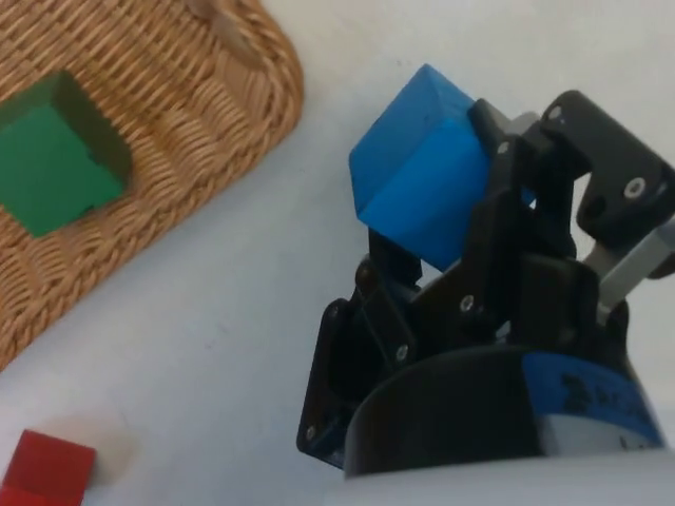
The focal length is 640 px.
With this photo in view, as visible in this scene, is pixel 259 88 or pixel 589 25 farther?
pixel 589 25

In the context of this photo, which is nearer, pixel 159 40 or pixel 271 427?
pixel 159 40

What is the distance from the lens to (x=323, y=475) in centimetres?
49.2

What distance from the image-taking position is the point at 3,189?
0.929 ft

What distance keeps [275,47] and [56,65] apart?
0.115 metres

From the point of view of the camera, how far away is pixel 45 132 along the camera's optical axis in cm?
27.3

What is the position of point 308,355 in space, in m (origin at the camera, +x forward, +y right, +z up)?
(0.433, -0.021, -0.062)

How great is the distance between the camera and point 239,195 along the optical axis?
0.369 m

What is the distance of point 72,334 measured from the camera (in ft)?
1.318

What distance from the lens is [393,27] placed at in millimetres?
334

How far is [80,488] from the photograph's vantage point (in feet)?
1.375

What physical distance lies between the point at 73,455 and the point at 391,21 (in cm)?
34.3

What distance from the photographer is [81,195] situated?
0.953 feet

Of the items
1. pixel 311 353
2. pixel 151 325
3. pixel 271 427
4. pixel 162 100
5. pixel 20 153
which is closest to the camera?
pixel 20 153

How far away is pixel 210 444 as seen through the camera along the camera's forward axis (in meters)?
0.462

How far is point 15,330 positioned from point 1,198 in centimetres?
7.5

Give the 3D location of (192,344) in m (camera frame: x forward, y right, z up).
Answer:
(0.417, -0.095, -0.052)

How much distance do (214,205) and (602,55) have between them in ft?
0.761

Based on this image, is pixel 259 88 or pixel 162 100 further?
pixel 162 100

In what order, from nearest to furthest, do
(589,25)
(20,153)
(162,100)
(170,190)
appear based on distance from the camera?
(20,153) < (170,190) < (162,100) < (589,25)

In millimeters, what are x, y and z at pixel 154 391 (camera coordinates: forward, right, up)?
(432, -124, -85)

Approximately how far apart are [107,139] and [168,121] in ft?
0.114

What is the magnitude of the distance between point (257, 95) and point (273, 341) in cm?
18.3
